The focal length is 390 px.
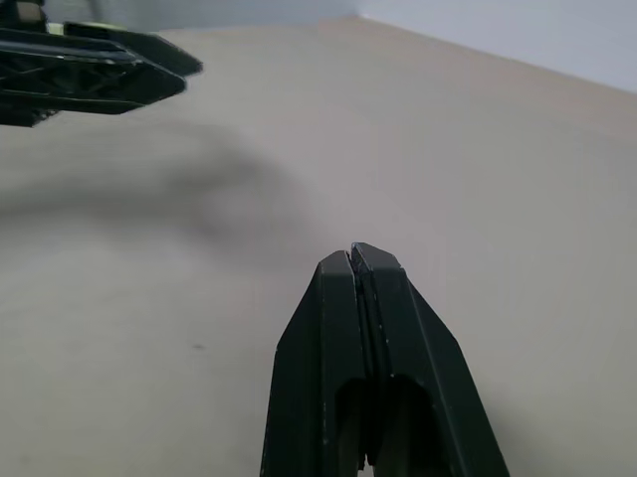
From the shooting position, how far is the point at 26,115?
16.6 cm

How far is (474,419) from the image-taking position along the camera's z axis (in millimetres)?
56

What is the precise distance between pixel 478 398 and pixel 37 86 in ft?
0.587

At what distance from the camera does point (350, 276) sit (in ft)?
0.247

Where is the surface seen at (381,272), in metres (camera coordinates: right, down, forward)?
(0.013, 0.007, 0.074)

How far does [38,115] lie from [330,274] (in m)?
0.166

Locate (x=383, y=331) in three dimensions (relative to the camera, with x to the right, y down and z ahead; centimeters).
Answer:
(1.1, 1.5, 6.4)

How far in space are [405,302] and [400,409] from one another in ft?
0.058

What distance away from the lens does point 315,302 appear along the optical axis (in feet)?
0.237

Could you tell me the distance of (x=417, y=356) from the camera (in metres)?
0.061

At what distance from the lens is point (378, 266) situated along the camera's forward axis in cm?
7.6

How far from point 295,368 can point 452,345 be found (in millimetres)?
26

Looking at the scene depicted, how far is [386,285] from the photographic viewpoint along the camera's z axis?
0.234ft

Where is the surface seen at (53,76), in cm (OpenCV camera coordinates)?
(-9.9, -6.1, 14.7)

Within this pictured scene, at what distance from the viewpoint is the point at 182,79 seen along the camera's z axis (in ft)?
0.576

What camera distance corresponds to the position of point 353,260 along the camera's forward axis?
85 millimetres
